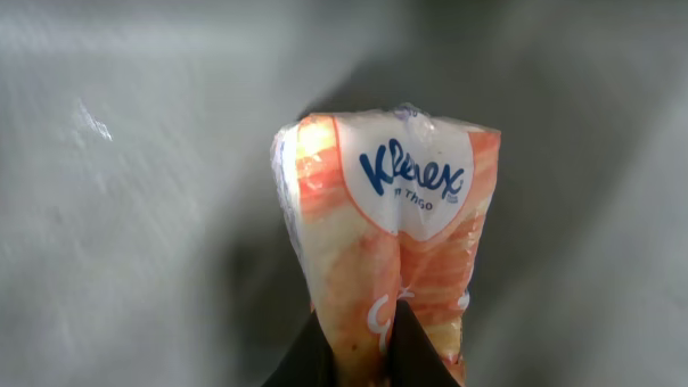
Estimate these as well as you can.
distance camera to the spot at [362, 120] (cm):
7
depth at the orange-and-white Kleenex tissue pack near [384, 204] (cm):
7
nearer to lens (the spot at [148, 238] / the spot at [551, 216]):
spot at [148, 238]
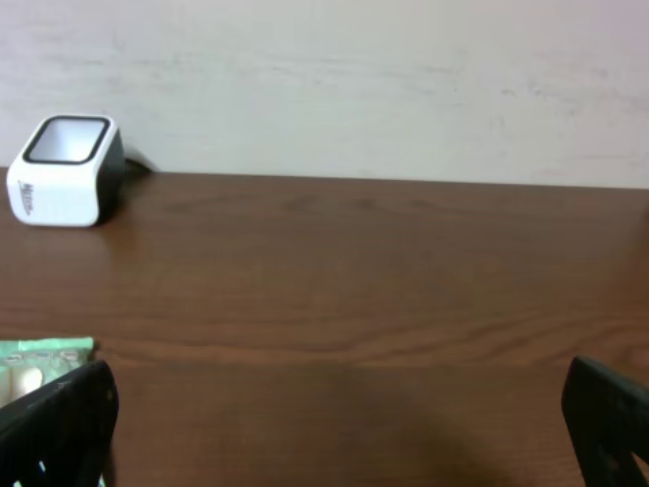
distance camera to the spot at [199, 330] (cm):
33
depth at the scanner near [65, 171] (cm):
42
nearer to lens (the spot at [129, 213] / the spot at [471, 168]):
spot at [129, 213]
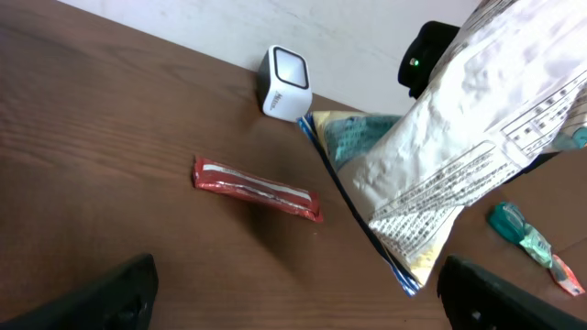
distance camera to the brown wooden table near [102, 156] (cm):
31
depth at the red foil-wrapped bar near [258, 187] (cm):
39
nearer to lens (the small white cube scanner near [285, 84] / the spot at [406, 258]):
spot at [406, 258]
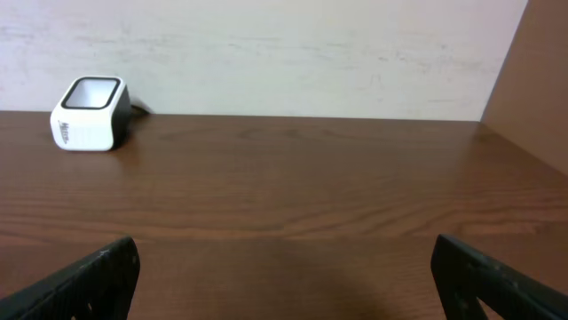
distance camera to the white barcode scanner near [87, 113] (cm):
41
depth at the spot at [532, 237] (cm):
33
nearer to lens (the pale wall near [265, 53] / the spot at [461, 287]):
spot at [461, 287]
